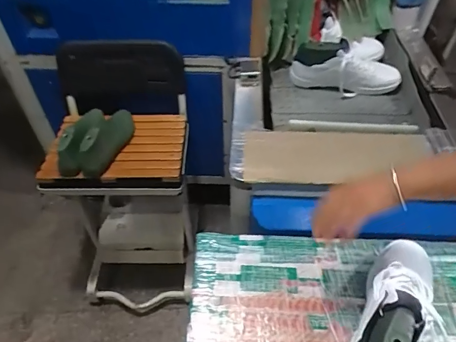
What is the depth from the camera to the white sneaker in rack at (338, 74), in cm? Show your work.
Edge pixels: (291, 65), (401, 79)
Physical size across the view ≈ 31.8 cm
Apparent size = sqrt((401 - 291)^2 + (79 - 65)^2) = 111 px
Focal length ≈ 370 px
Depth = focal length * physical size / apparent size = 370 * 31.8 / 111 = 106.0 cm
